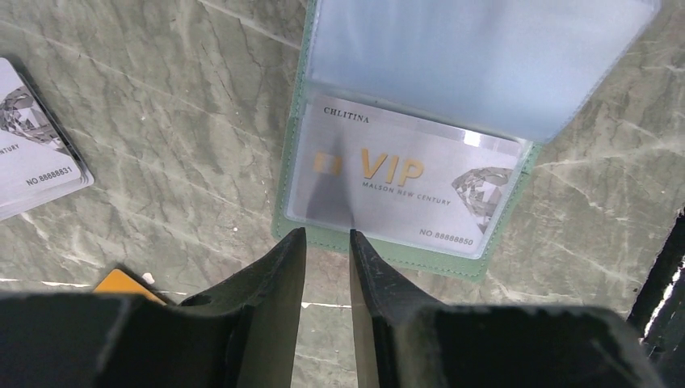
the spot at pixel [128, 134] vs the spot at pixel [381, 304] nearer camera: the spot at pixel [381, 304]
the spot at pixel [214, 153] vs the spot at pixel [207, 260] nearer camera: the spot at pixel [214, 153]
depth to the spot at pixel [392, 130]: 0.138 meters
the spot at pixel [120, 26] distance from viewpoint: 0.136 meters
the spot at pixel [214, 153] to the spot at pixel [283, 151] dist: 0.031 meters
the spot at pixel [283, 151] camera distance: 0.154 meters
